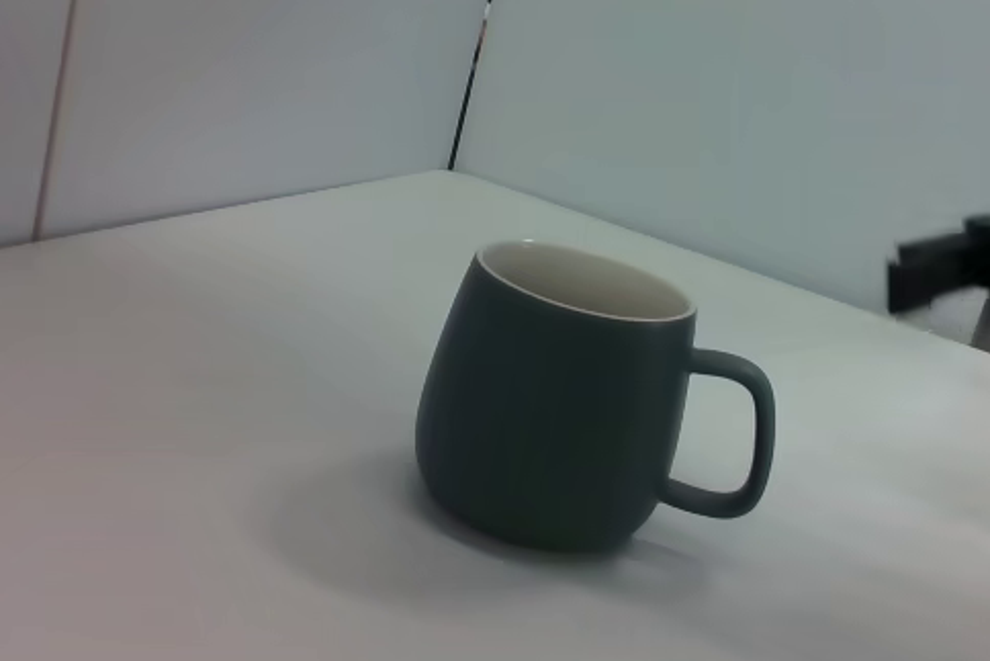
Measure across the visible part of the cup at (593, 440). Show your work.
True span ≈ 10.9 cm
Edge pixels: (564, 551), (640, 270)
Span in pixels = √((640 - 564)² + (551 - 270)²) = 291 px
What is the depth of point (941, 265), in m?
0.425
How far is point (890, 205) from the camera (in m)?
0.878
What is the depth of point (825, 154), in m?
0.890
